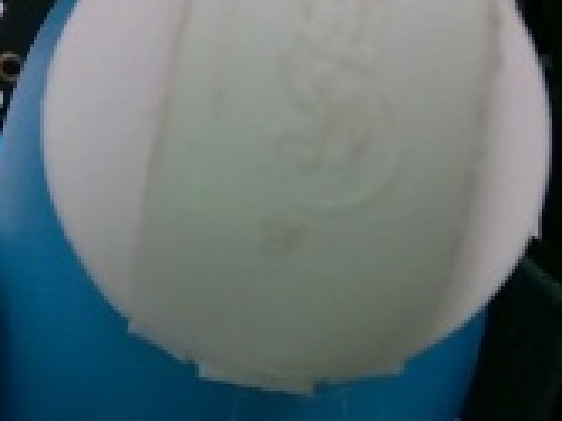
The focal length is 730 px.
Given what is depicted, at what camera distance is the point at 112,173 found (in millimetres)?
67

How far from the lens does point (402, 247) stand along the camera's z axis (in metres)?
0.064

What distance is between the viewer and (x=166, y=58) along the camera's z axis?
0.220 ft

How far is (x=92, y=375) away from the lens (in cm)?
7.6

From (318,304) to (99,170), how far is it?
0.024 metres

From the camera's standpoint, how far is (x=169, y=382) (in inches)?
2.94

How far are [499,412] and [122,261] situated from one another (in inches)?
2.12

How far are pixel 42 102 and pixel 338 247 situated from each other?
3.6cm

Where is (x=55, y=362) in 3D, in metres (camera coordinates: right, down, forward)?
(-0.025, 0.017, 0.077)

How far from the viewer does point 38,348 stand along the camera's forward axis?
7.8cm

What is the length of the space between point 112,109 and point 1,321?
0.102 ft

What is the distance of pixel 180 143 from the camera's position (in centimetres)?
6.1

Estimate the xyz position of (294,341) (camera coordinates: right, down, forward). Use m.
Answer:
(0.001, 0.012, 0.066)

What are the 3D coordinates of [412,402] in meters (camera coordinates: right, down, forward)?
(0.014, 0.021, 0.083)

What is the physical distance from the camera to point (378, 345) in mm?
67

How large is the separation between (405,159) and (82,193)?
0.097 ft

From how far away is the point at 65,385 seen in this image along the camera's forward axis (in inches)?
3.05
